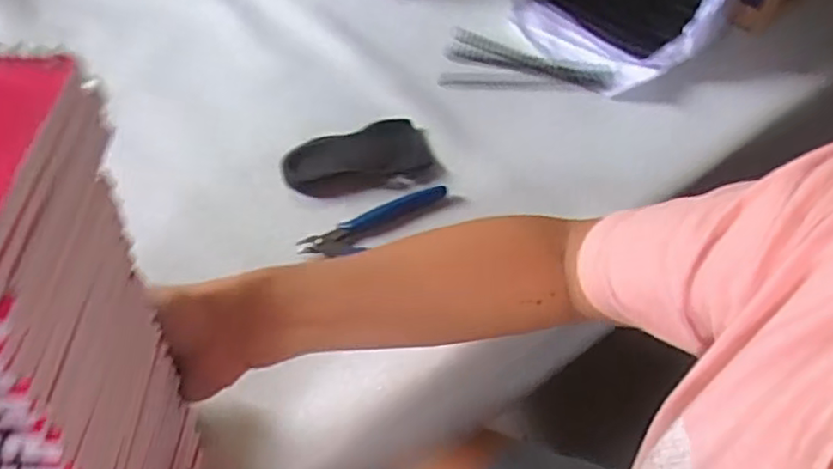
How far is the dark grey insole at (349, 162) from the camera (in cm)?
54.5
